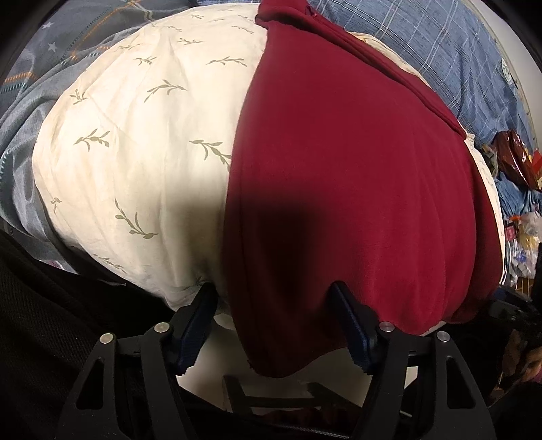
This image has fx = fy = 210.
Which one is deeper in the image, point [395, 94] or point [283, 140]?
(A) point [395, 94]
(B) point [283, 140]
(A) point [395, 94]

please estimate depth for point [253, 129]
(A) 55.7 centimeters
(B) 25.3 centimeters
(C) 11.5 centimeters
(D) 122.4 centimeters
(C) 11.5 centimeters

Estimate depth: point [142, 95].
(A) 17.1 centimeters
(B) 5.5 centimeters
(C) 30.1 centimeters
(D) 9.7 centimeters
(D) 9.7 centimeters

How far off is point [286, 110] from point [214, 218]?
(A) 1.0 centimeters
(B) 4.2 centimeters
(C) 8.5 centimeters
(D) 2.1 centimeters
(C) 8.5 centimeters

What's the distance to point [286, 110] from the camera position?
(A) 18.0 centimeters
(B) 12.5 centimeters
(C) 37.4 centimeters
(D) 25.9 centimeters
(B) 12.5 centimeters

